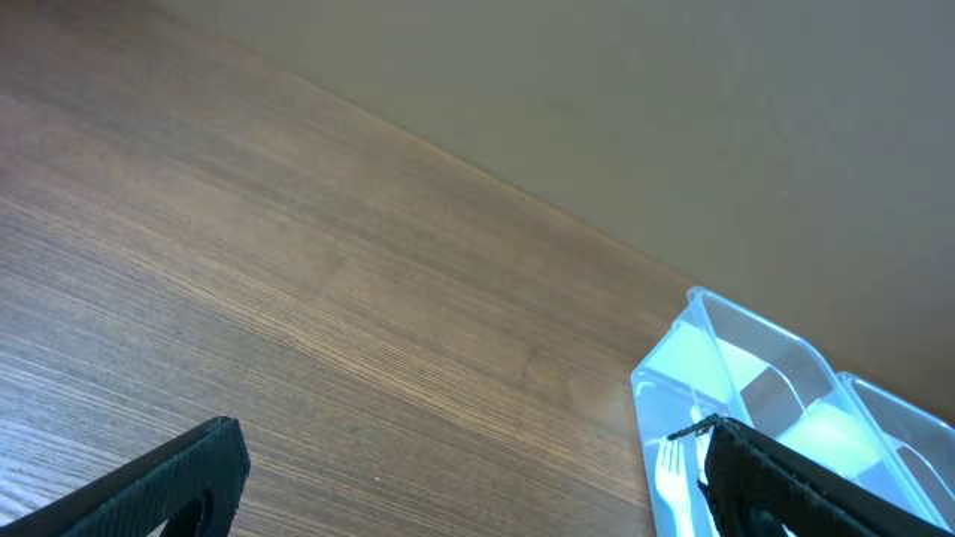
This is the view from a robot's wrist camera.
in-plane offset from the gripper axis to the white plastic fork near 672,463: 133 millimetres to the right, then 191 millimetres down
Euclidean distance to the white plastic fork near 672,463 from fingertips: 287 millimetres
